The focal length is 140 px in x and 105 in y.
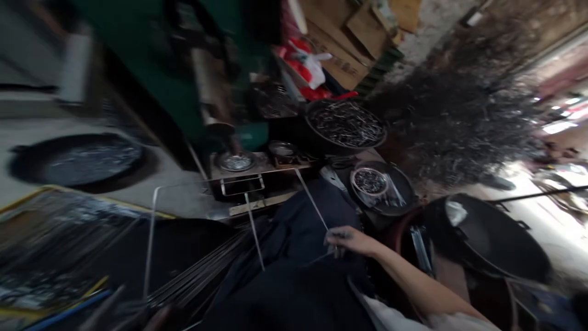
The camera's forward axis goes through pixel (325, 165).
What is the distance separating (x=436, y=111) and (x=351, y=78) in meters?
0.934

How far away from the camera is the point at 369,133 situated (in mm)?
713

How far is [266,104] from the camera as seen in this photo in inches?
20.83

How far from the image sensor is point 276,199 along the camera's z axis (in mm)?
800

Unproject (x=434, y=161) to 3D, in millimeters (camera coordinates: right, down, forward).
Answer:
(901, -43, 1194)

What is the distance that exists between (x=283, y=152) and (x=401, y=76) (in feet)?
5.605

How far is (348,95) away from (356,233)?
892 millimetres

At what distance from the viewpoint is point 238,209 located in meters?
0.756

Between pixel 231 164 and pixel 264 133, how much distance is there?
0.284 metres

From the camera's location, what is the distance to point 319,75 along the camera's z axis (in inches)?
24.03

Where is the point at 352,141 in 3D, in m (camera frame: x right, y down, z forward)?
(0.129, -0.153, 0.692)

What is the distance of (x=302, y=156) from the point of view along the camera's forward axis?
2.986 feet

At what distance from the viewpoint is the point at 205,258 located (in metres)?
0.346

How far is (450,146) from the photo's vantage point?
1140mm

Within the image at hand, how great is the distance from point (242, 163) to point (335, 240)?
2.315ft

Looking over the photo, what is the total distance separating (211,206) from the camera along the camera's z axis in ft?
2.688

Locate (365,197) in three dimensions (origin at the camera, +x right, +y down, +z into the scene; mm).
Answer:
(192, 211, 704)
